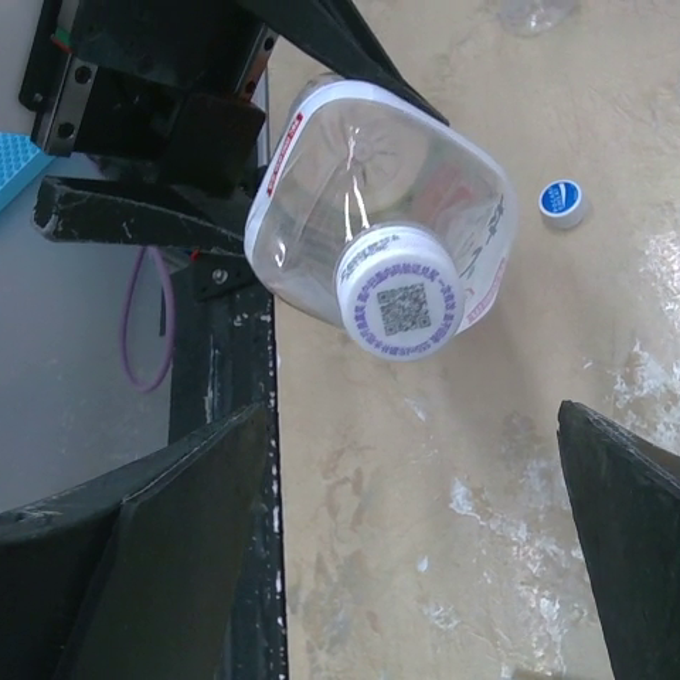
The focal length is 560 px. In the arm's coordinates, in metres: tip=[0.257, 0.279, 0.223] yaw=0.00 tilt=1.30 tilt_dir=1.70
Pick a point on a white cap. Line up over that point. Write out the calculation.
White cap: pixel (401, 305)
Spot straight below the gripper: (566, 505)
Error right in the image ≈ 0.012 m (as if seen from straight overhead; perspective puts the point's pixel left of the landing spot)
Error up in the image ≈ 0.017 m
Image right, in the arm's axes = (cos(yaw), sin(yaw)) = (cos(0.00), sin(0.00)) = (1.000, 0.000)
Image up, in the arm's axes = (-sin(yaw), cos(yaw)) = (0.000, 1.000)
Move = error right × image right + error up × image up = 0.012 × (1.000, 0.000) + 0.017 × (0.000, 1.000) = (0.012, 0.017) m
Goal = tip + move = (0.257, 0.279) + (0.012, 0.017) = (0.269, 0.296) m
Distance to move = √(0.012² + 0.017²) = 0.021 m
Already lined up (within 0.02 m)? 0.021 ≥ 0.02, so no
